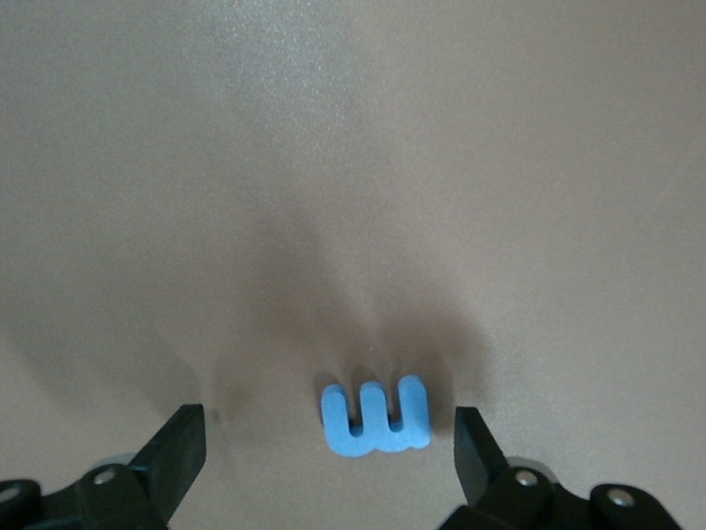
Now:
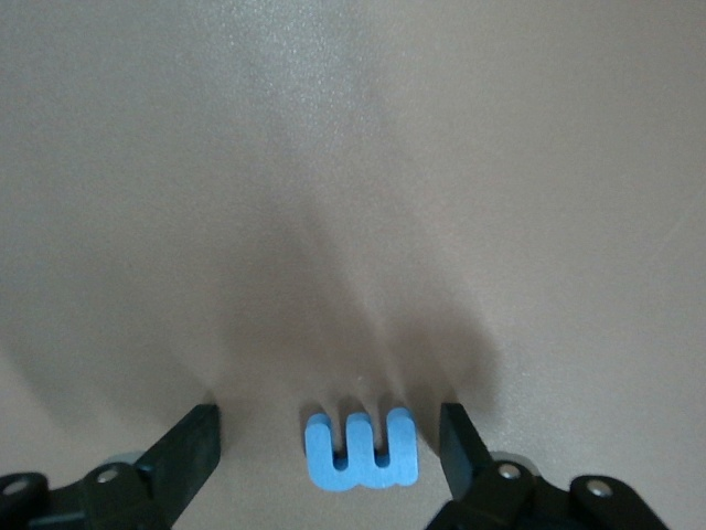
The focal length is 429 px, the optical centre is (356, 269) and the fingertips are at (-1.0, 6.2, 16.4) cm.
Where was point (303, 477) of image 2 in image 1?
[321, 446]
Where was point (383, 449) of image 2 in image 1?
[396, 415]
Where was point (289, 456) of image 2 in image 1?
[307, 426]
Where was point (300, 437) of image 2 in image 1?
[317, 407]
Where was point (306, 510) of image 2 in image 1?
[325, 478]
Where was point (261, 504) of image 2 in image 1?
[283, 473]
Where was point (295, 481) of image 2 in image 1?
[313, 451]
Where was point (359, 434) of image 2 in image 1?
[373, 401]
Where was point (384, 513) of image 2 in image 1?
[400, 477]
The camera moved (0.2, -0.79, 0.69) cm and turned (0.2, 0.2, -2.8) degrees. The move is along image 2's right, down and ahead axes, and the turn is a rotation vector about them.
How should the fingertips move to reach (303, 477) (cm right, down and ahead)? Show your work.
Same point in image 1: (321, 446)
Lens distortion: small
Without the rotation = (321, 446) rotated by (-0.2, -0.2, 2.8) degrees = (311, 446)
Disparity in y = 446 - 477 = -31 px
Pixels from centre = 446 - 269 = 177 px
Depth = (focal length * move down - pixels from centre * move ahead) / disparity = (429 * (-0.79) - 177 * 0.69) / (-31) = (-338.91 - 122.13) / (-31) = -461.04 / (-31) = 14.9 cm
Right of the camera = (x - centre x) * depth / focal length = (303 - 356) * 14.9 / 429 = -1.8 cm
Down from the camera = (y - centre y) * depth / focal length = (477 - 269) * 14.9 / 429 = 7.2 cm
Offset = (right, down, depth) - fingertips = (-1.8, 7.2, 14.9) - (-1.0, 6.2, 16.4) = (-0.8, 1.0, -1.5) cm
Between the fingers? yes
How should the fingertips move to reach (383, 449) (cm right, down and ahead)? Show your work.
Same point in image 1: (396, 415)
Lens distortion: small
Without the rotation = (396, 415) rotated by (-0.2, -0.2, 2.8) degrees = (387, 418)
Disparity in y = 418 - 449 = -31 px
Pixels from centre = 418 - 269 = 149 px
Depth = (focal length * move down - pixels from centre * move ahead) / disparity = (429 * (-0.79) - 149 * 0.69) / (-31) = (-338.91 - 102.81) / (-31) = -441.72 / (-31) = 14.2 cm
Right of the camera = (x - centre x) * depth / focal length = (383 - 356) * 14.2 / 429 = 0.9 cm
Down from the camera = (y - centre y) * depth / focal length = (449 - 269) * 14.2 / 429 = 6.0 cm
Offset = (right, down, depth) - fingertips = (0.9, 6.0, 14.2) - (-1.0, 6.2, 16.4) = (1.9, -0.2, -2.2) cm
Between the fingers? yes
